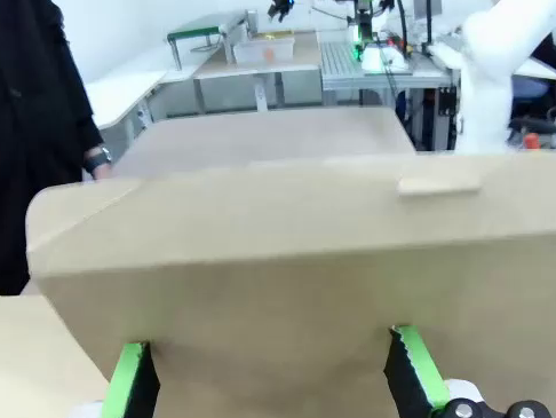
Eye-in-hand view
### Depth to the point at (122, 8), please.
311.2 centimeters

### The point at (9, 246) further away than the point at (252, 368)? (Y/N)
Y

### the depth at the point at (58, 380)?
26.2 centimeters

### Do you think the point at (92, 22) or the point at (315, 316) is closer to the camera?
The point at (315, 316)

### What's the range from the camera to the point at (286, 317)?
11.6 centimeters

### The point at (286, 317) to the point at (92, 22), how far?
348.8 centimeters

